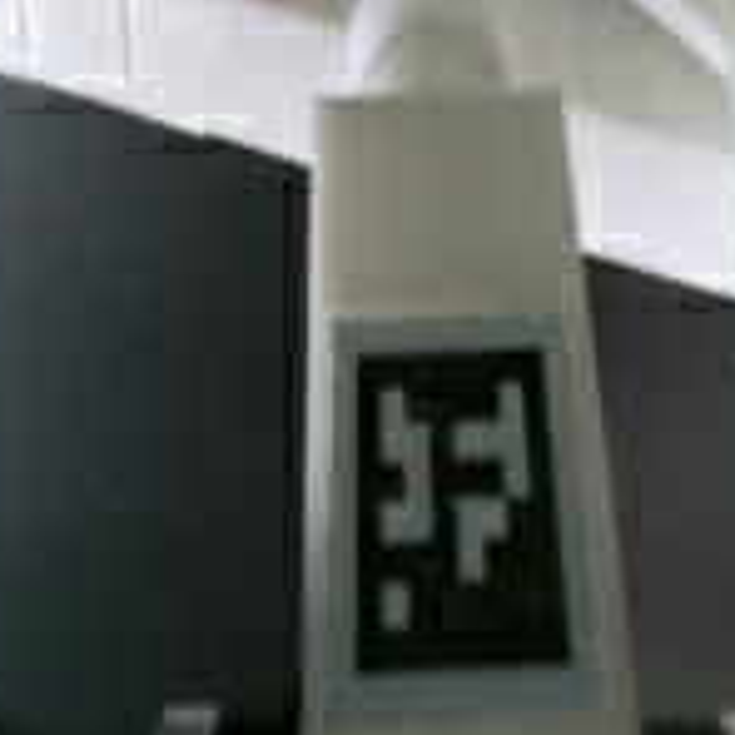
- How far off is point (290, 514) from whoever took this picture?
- about 26.3 cm
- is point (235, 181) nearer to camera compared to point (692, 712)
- yes
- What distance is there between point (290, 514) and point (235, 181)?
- about 8.1 cm
